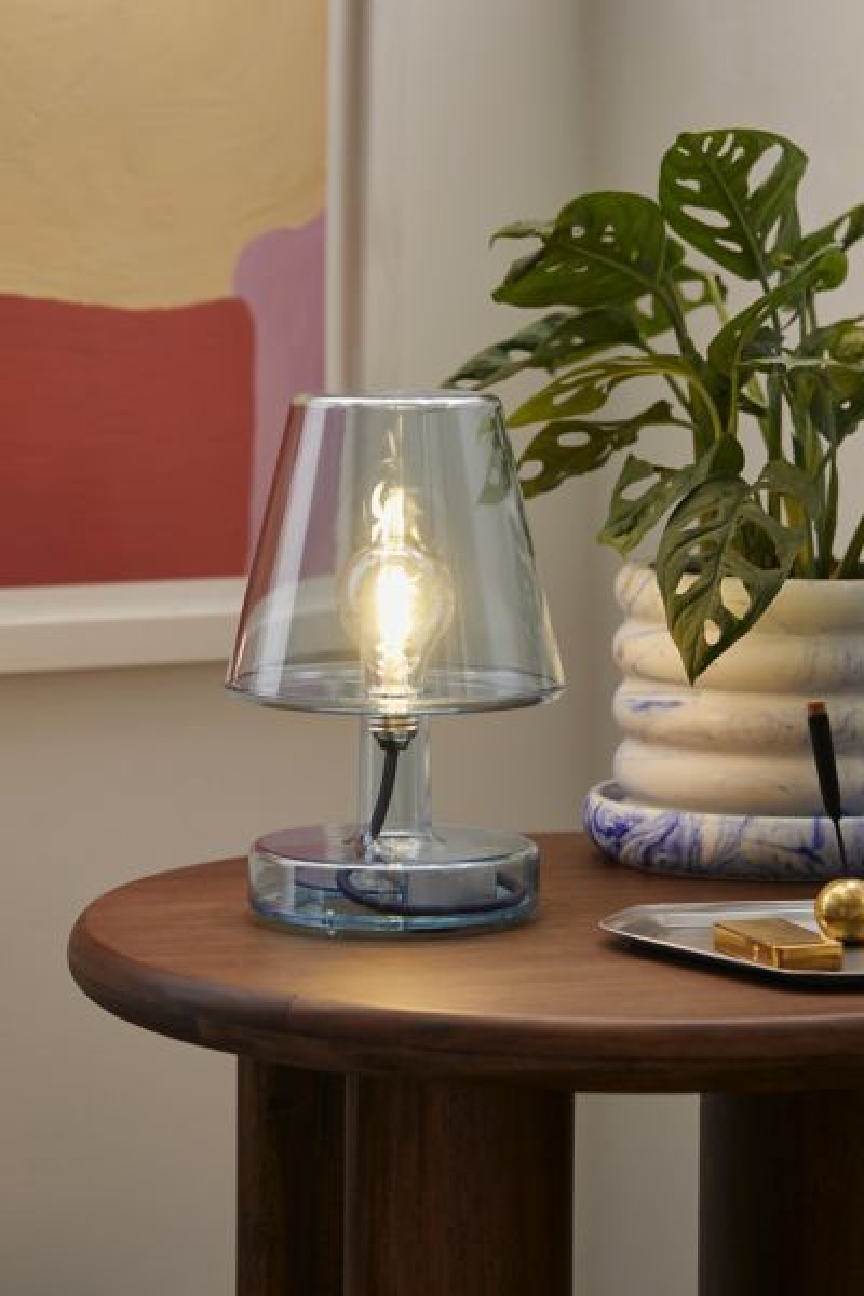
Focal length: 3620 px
the lamp base near (394, 880) to the gold box near (778, 945) dist = 20 cm
proximity winner the lamp base near (394, 880) vs point (381, 156) = the lamp base near (394, 880)
depth to point (573, 722) = 248 cm
sensor-to-gold box near (778, 945) distance = 164 cm
